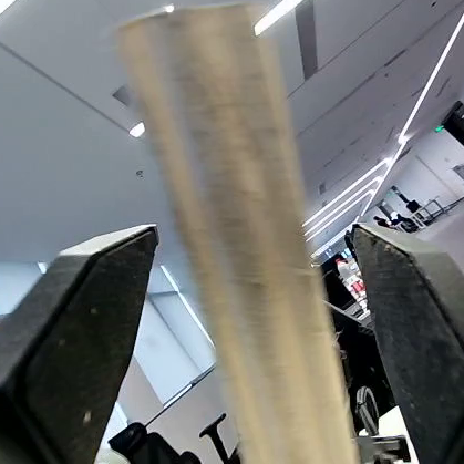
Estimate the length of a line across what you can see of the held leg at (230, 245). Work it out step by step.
Real span ≈ 3.3 cm
Opposite edges: (189, 258), (303, 223)
Span in the image = √((303 - 189)² + (258 - 223)²) = 119 px
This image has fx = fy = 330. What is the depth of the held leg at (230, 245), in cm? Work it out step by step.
Depth = focal length × real span / span in the image = 330 × 3.3 / 119 = 9.2 cm
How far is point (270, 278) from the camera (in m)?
0.092
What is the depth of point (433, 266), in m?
0.068
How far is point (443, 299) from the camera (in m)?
0.061
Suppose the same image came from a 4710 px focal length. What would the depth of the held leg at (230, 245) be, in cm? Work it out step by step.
Depth = focal length × real span / span in the image = 4710 × 3.3 / 119 = 130.6 cm
